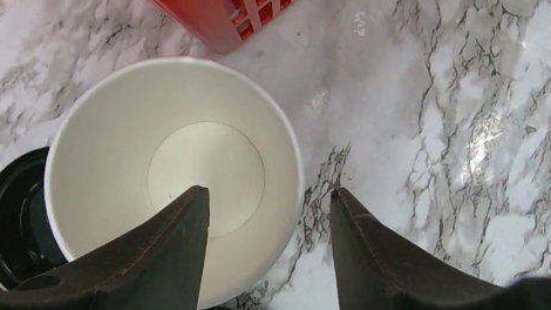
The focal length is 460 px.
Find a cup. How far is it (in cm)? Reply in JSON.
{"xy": [169, 125], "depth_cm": 21.0}
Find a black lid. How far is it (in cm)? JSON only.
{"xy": [20, 248], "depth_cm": 26.3}
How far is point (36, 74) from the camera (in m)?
0.294
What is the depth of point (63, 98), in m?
0.293
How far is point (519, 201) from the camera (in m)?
0.292
